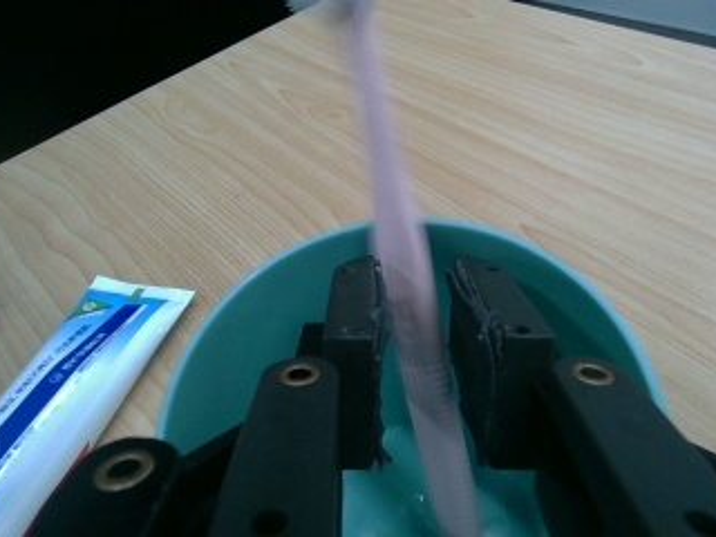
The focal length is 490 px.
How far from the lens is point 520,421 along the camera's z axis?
0.076 m

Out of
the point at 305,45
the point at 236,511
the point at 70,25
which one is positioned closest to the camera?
the point at 236,511

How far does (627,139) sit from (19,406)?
315 millimetres

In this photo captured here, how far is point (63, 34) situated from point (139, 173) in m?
0.338

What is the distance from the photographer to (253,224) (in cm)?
27.2

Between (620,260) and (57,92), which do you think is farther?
(57,92)

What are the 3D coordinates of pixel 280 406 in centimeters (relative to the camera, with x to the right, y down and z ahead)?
(-1.0, 1.8, 6.4)

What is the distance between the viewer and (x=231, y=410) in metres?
0.093

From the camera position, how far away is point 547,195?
0.248 metres

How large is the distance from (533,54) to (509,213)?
0.537ft

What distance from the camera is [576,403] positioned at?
0.062m

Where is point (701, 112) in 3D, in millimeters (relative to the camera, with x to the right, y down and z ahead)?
(196, -89, 269)

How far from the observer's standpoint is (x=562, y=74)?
317mm

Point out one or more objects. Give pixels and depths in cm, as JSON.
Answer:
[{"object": "blue-and-white toothpaste tube", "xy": [45, 392], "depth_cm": 19.0}, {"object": "teal cup", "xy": [236, 325], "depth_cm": 10.5}, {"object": "pale pink toothbrush handle", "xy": [399, 245], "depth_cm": 9.6}]

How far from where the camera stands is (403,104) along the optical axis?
326 mm

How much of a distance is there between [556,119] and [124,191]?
0.897 ft

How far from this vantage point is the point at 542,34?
35.6cm

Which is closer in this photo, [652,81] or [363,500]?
[363,500]
